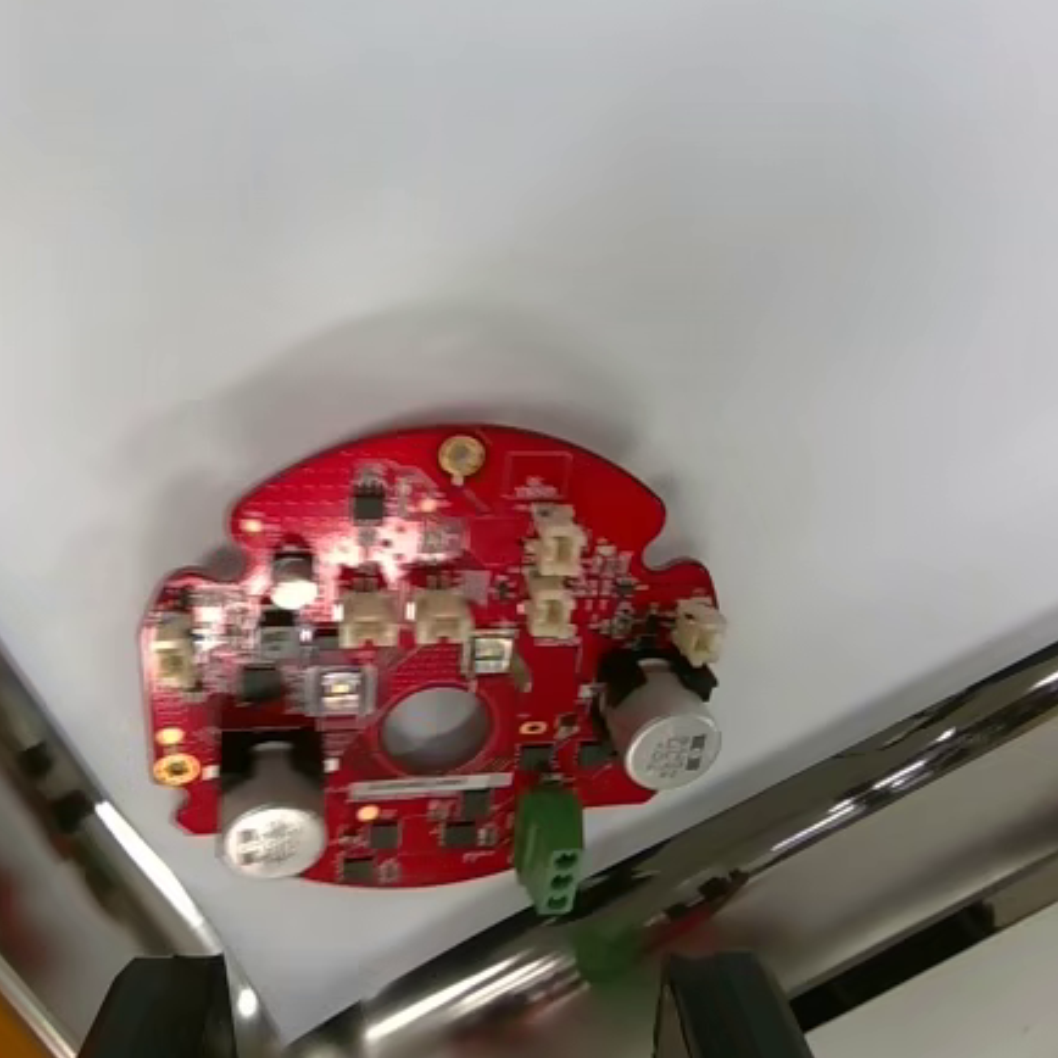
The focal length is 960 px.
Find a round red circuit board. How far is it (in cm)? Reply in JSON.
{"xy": [513, 574], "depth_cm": 14.6}
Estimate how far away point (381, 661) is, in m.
0.150
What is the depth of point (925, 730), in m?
0.184
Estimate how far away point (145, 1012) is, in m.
0.093
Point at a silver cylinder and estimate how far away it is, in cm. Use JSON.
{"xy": [279, 817], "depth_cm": 14.1}
